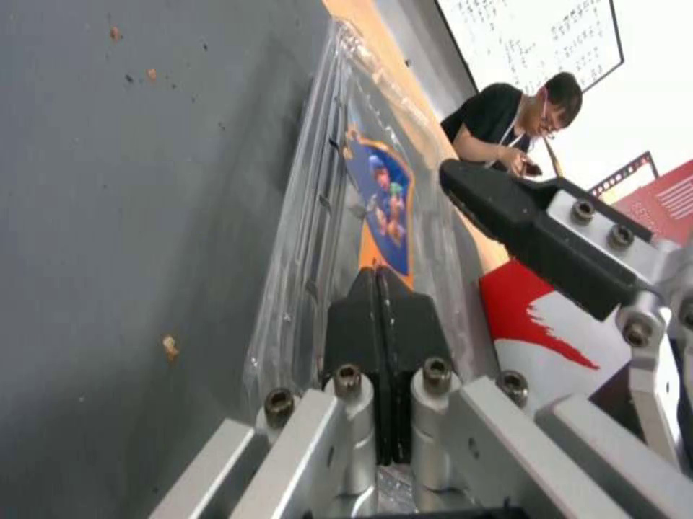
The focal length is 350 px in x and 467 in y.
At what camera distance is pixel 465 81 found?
111.41 inches

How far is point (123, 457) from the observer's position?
81 mm

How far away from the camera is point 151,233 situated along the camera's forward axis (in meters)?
0.11

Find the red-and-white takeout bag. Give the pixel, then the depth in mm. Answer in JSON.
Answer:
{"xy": [533, 325], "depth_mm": 365}

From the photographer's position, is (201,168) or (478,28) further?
(478,28)

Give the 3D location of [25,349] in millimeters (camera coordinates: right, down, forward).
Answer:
(-68, 14, 74)

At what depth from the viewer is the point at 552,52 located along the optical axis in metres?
2.51

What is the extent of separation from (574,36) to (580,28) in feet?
0.15

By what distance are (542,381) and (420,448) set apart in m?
0.30

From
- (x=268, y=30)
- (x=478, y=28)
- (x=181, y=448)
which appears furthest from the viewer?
(x=478, y=28)

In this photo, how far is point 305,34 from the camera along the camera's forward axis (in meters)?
0.27

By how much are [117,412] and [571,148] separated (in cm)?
350.0

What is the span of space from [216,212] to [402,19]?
2.83 m

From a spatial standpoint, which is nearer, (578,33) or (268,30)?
(268,30)

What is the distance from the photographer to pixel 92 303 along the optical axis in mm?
87

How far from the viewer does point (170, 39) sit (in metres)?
0.14

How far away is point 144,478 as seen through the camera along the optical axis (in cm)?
8.3

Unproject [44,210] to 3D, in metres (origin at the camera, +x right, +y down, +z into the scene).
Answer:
(-0.074, -0.010, 0.085)
